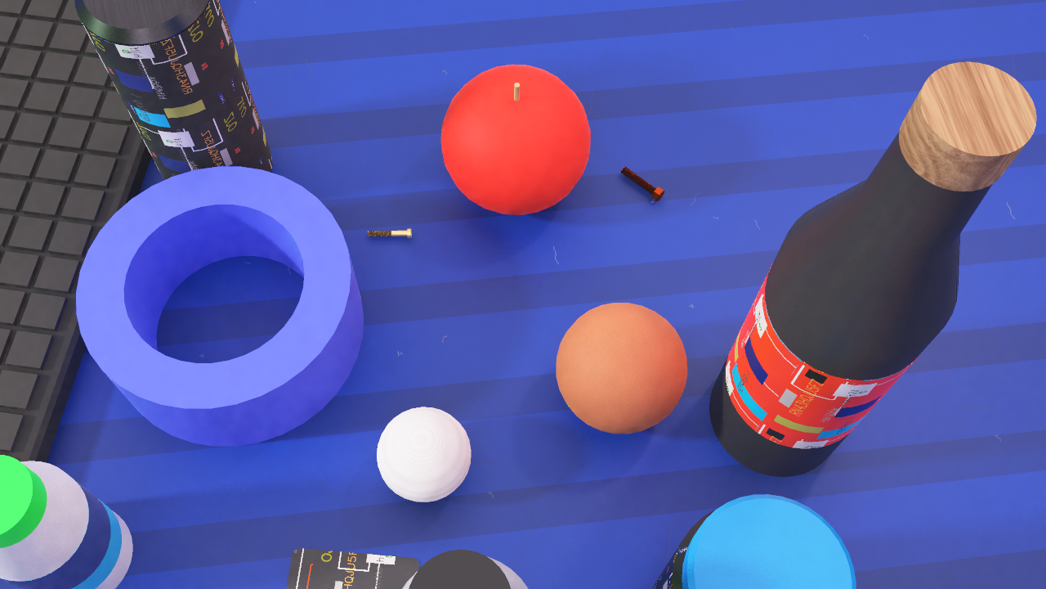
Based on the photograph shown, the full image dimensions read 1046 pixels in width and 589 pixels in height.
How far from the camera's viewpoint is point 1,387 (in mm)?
467

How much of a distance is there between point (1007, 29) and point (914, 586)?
0.316m

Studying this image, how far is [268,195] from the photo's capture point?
0.477 m

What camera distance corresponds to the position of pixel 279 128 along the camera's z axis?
0.550m

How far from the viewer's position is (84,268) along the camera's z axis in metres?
0.459

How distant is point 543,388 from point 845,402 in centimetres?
14.7

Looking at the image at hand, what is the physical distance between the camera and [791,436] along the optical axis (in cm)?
42.8

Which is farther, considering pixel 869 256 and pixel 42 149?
pixel 42 149

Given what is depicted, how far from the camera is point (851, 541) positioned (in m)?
0.461

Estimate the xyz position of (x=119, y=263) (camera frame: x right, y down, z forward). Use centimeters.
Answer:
(-17.3, -1.3, 46.0)

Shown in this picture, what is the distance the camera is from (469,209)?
53.1 cm

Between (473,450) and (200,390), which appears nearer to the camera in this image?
(200,390)

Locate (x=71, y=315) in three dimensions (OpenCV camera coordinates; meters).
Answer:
(-0.205, 0.009, 0.487)

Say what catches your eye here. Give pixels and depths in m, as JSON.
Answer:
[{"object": "can", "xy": [179, 82], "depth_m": 0.434}, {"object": "ball", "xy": [423, 454], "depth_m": 0.435}]

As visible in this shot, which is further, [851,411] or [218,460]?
[218,460]

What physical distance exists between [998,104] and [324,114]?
0.358 metres

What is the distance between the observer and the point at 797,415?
40.8cm

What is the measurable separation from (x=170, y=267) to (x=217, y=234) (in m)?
0.027
